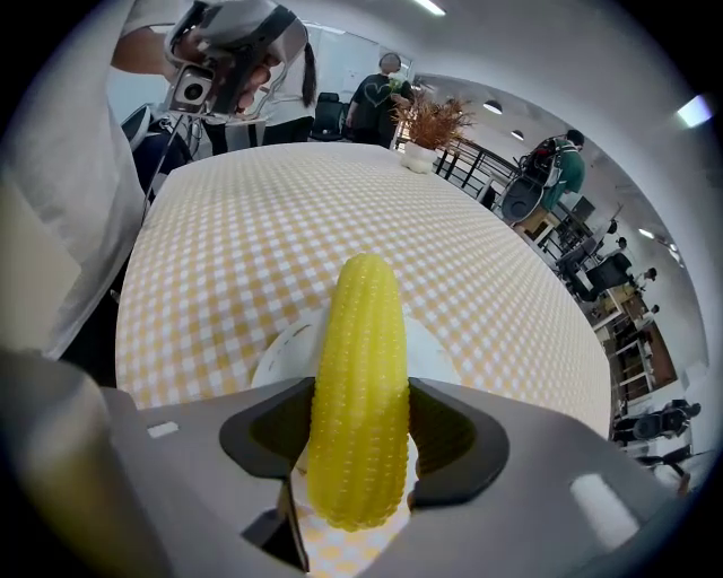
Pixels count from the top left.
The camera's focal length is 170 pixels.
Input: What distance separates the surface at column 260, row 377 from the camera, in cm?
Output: 10.3 cm.
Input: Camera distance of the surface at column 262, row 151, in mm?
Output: 375 mm.
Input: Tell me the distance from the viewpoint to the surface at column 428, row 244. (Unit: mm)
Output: 243 mm.
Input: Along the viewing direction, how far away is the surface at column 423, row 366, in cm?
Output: 13.7 cm.
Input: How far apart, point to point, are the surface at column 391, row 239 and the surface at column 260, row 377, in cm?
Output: 21.5 cm.
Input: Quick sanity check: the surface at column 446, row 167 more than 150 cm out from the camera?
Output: Yes.
